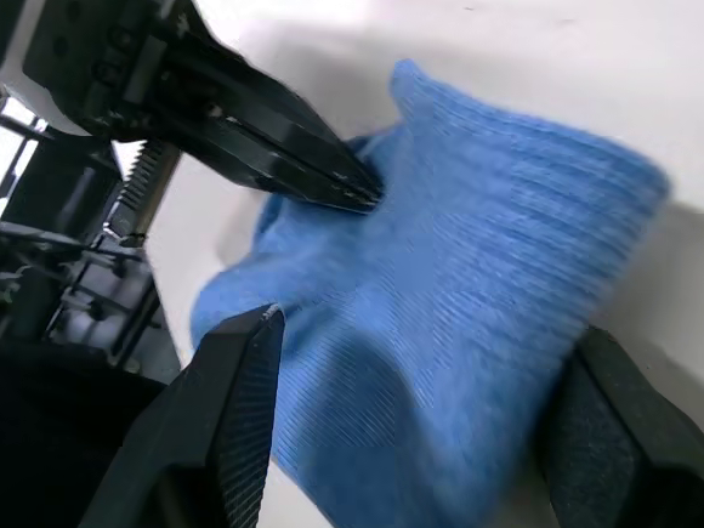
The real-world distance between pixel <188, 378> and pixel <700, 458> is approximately 7 cm.
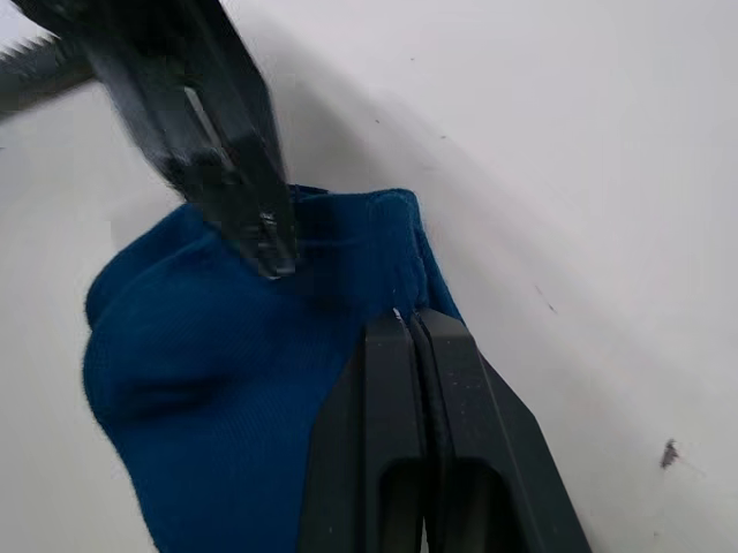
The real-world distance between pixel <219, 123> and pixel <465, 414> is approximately 8 cm.
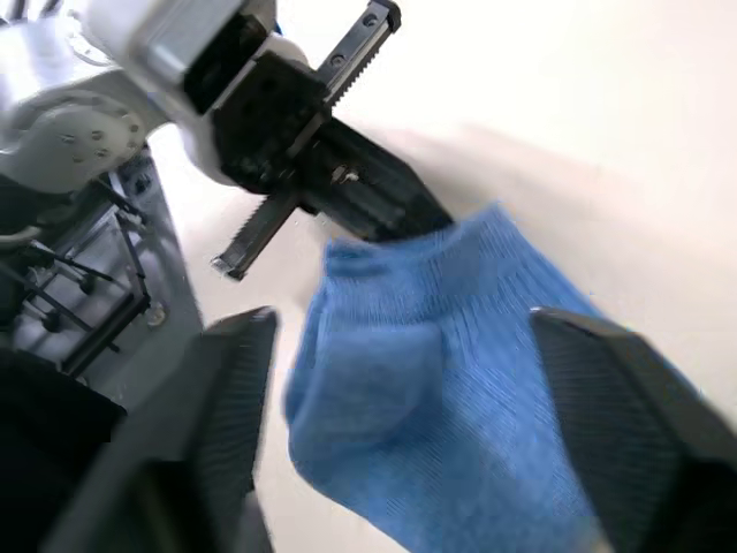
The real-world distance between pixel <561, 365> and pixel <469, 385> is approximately 5 cm.
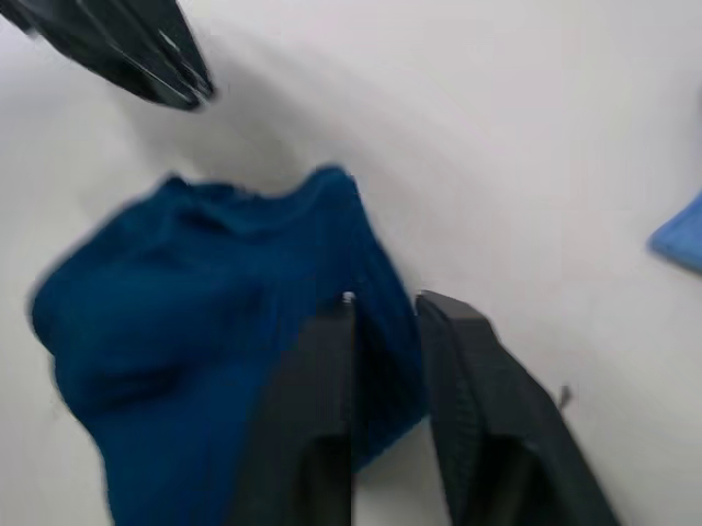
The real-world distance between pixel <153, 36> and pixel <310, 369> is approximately 9 cm.
